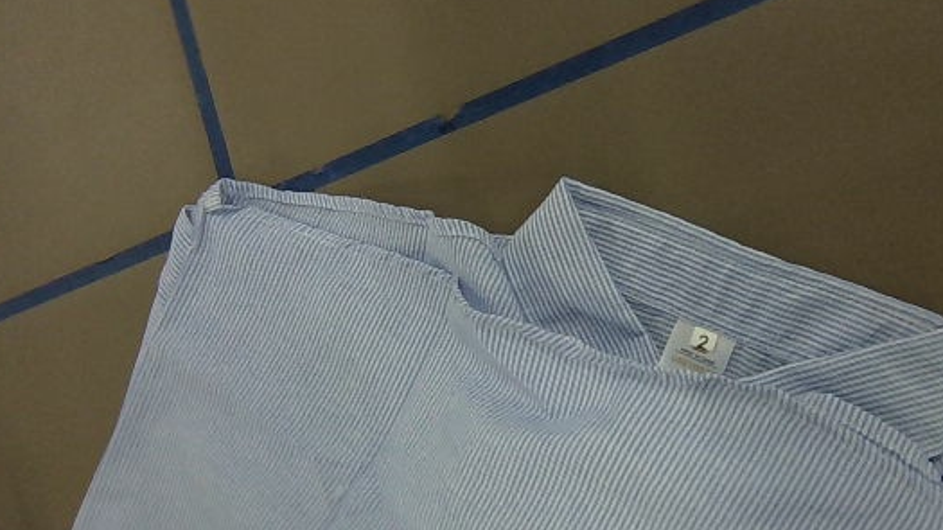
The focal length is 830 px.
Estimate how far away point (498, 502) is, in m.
0.34
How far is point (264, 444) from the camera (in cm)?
39.9
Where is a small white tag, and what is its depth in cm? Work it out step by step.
Location: (697, 349)
Edges: (668, 342), (726, 363)
Apparent size = √((726 - 668)² + (363 - 342)²) = 62 px
True size ≈ 2.4 cm
Depth = focal length · true size / apparent size = 830 · 2.4 / 62 = 32.1 cm
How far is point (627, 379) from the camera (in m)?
0.32
